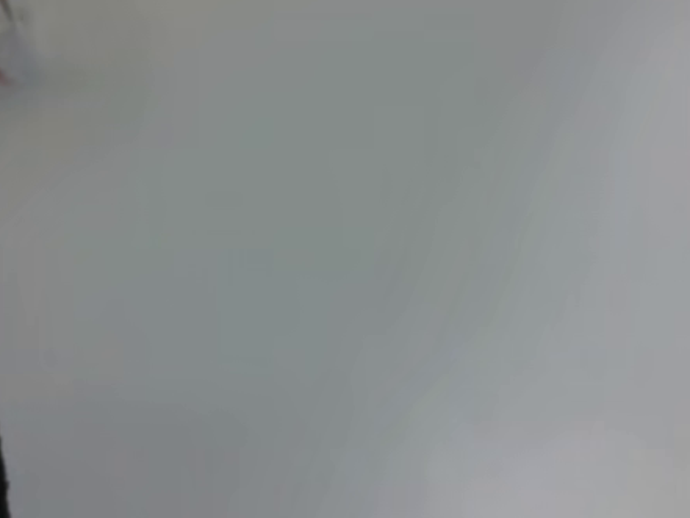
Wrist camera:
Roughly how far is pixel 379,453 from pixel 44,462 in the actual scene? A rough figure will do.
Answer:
14 cm
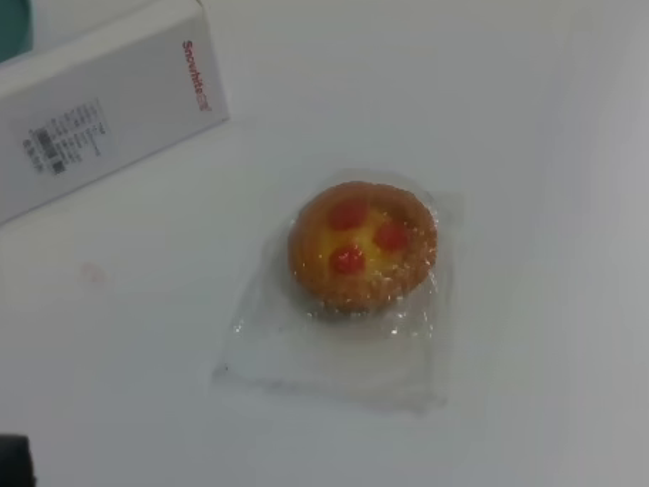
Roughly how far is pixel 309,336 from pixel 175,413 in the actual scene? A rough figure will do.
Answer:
7 cm
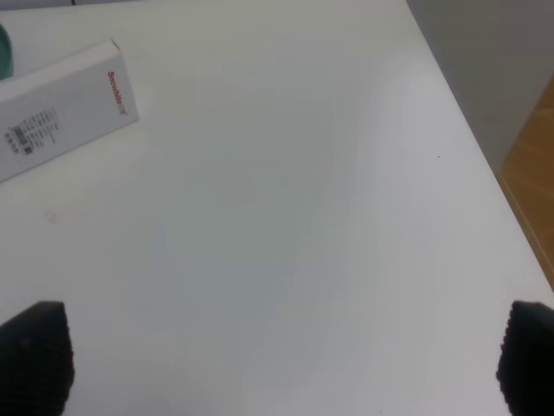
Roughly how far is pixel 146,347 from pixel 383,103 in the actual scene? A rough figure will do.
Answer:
32 cm
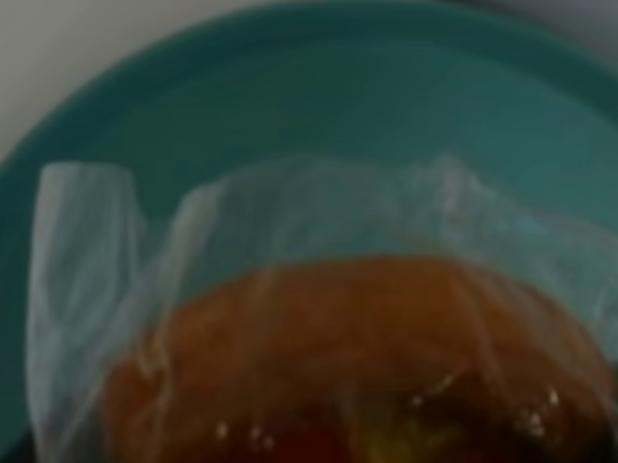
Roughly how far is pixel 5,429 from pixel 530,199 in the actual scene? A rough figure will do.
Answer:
15 cm
